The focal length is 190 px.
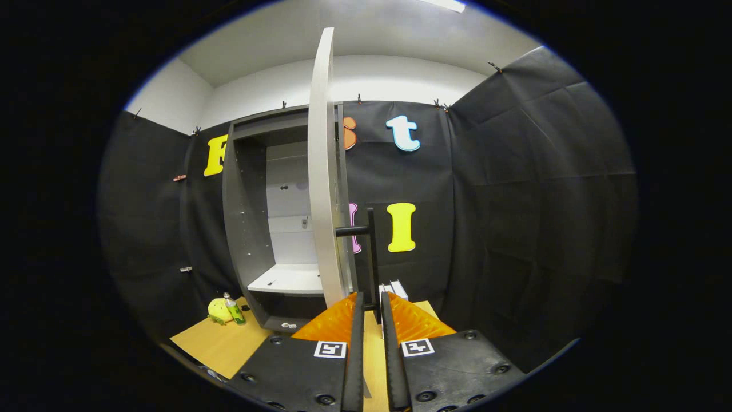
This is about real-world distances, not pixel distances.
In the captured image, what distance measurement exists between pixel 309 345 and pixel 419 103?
138.3 cm

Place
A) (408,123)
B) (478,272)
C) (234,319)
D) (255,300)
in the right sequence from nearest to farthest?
(255,300)
(234,319)
(478,272)
(408,123)

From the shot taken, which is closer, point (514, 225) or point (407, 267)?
point (514, 225)

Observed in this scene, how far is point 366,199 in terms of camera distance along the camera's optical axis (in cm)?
100.7

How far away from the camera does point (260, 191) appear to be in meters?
0.668

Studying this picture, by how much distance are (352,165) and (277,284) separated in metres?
0.764

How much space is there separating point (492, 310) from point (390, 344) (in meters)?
1.029

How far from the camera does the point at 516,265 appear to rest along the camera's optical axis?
2.027 ft

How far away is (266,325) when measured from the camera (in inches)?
18.59

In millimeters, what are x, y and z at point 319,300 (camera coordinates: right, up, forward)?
(-220, -425, 697)

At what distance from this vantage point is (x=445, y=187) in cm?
105.5

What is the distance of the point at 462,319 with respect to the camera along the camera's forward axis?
923mm

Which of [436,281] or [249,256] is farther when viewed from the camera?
[436,281]

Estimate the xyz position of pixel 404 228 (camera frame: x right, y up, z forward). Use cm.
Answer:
(18.9, -9.4, 104.1)

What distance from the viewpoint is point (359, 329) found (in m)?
0.085

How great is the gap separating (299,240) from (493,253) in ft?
2.999

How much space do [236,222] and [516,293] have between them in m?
1.154

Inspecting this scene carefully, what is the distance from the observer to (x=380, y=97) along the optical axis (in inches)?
40.16

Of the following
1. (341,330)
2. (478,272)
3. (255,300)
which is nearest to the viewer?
(341,330)

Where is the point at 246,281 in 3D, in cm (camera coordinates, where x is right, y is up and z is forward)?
(-40.3, -25.1, 47.0)

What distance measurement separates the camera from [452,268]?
3.507 ft

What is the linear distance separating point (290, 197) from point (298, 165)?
0.157 m
